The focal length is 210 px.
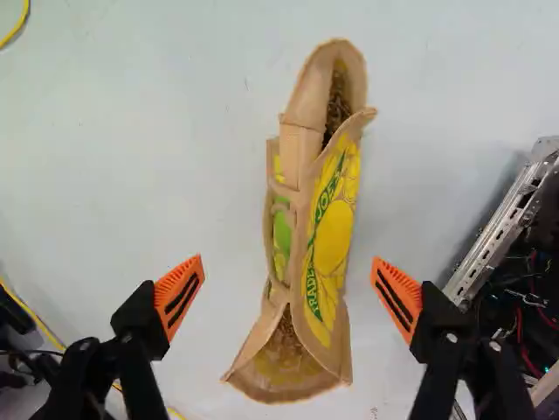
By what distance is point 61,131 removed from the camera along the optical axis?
0.57 metres

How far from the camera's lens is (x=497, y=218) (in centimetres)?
45.4

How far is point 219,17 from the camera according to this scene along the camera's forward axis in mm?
458

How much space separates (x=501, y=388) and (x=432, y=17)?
2.028 feet

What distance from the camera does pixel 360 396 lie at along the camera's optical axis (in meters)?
0.68

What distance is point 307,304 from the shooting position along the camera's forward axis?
0.33 m

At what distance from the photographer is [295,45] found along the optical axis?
455 mm

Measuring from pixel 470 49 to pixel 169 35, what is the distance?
660mm

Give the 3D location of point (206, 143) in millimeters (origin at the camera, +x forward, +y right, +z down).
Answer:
(532, -207, -191)

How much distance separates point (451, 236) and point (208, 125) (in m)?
0.67

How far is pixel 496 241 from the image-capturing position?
0.45 meters

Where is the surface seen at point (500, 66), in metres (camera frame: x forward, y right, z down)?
(0.418, 0.442, -0.317)

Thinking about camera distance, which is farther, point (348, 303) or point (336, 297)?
point (348, 303)

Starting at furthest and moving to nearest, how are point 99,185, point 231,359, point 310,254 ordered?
point 231,359, point 99,185, point 310,254

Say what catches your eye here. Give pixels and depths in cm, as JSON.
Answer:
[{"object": "bag", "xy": [332, 236], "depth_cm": 42.0}]

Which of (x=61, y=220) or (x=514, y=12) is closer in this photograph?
(x=514, y=12)

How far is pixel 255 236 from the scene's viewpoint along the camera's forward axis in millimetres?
583

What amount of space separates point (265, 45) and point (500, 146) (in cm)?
57.2
